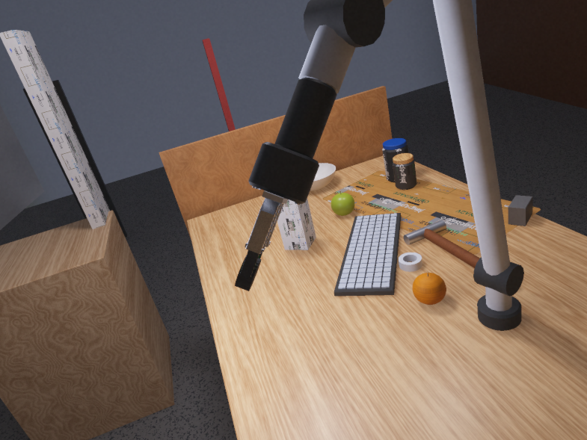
- Let me check the distance from the keyboard @ (370, 256) to the jar @ (404, 171).
- 410 millimetres
- I'd like the distance from the camera to the keyboard @ (370, 256).
- 1048 millimetres
- In three-dimensional space, how far apart are pixel (371, 229) and the block @ (520, 210)?
- 360 millimetres
